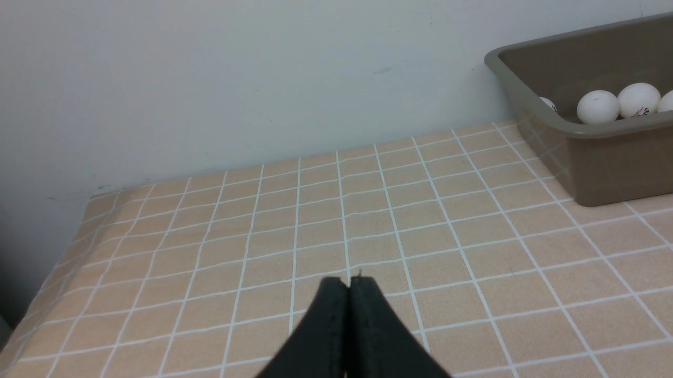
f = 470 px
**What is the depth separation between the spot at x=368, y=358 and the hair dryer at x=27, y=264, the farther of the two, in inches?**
I can't find the hair dryer in this picture.

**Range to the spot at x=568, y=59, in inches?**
20.4 inches

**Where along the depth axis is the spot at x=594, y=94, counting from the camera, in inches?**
19.5 inches

